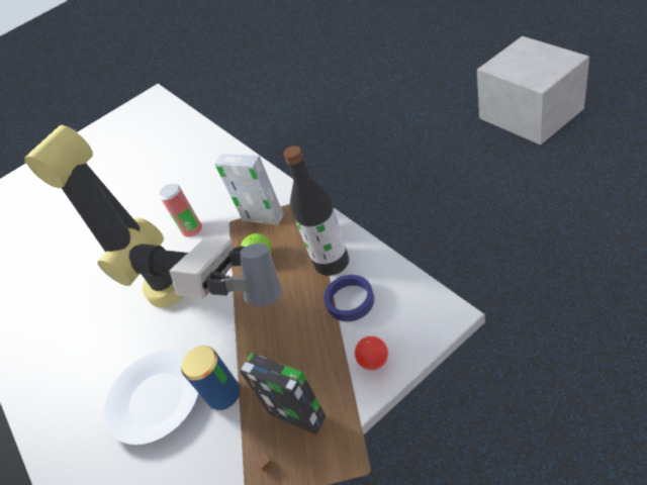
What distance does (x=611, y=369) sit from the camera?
64.45 inches

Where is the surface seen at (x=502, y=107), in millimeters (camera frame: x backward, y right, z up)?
(-2338, 728, 548)

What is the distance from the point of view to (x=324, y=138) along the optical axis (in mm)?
2672

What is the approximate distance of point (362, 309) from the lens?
108.1 centimetres

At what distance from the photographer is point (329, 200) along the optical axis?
106.7 centimetres

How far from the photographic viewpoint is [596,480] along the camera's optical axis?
1458 millimetres

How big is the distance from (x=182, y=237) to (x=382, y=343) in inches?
23.88

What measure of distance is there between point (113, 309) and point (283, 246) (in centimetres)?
40.0

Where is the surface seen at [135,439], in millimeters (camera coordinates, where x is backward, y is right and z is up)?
(-1020, -332, -348)

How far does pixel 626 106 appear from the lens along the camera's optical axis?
2331 mm

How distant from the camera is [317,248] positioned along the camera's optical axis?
1.12 metres

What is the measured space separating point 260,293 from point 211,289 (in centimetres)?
8.2

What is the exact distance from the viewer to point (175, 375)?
1107mm

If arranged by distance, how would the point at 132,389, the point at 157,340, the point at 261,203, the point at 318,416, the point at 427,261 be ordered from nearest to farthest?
the point at 318,416
the point at 132,389
the point at 157,340
the point at 261,203
the point at 427,261

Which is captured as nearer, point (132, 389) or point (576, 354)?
point (132, 389)

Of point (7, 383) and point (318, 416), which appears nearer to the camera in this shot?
point (318, 416)

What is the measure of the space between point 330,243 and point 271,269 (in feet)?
0.57

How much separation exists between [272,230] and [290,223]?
0.04 m

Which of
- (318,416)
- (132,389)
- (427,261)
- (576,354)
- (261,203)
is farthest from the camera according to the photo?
(427,261)

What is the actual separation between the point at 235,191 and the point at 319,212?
299 millimetres

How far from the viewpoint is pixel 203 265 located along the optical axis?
0.99 metres

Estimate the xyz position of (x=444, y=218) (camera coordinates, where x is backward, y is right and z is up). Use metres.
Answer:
(-2.166, 0.454, 0.089)
